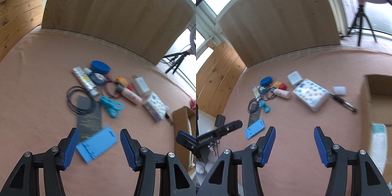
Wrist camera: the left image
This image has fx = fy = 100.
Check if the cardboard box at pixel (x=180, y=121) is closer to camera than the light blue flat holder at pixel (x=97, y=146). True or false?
False
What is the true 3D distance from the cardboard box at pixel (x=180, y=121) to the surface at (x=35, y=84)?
427 mm
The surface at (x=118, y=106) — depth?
202 mm
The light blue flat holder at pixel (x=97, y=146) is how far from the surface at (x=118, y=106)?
92 mm
